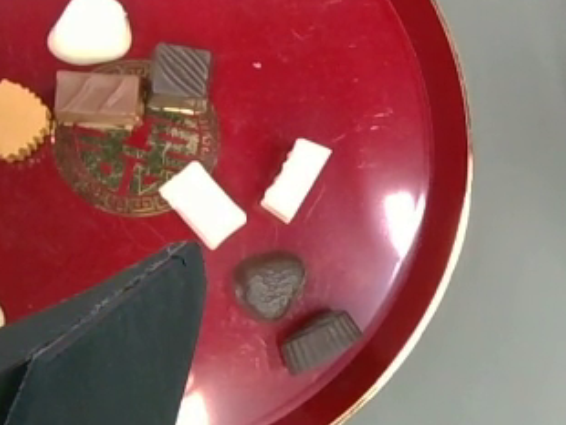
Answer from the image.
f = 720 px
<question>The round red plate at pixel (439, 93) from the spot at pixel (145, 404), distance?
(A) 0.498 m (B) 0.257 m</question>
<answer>(B)</answer>
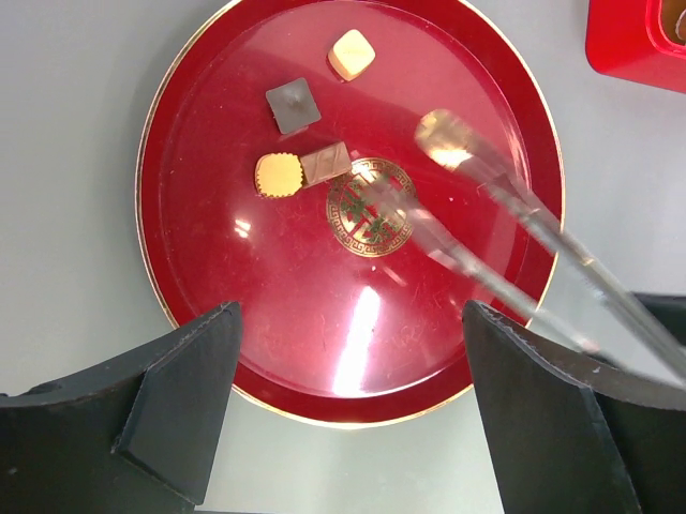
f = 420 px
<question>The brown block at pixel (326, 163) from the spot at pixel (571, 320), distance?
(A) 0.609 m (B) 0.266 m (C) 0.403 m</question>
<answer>(B)</answer>
